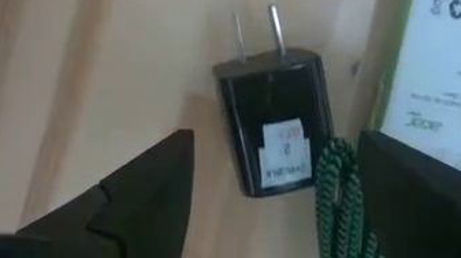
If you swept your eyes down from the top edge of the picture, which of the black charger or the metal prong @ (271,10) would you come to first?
the metal prong
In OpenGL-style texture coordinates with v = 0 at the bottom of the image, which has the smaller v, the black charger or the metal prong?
the black charger
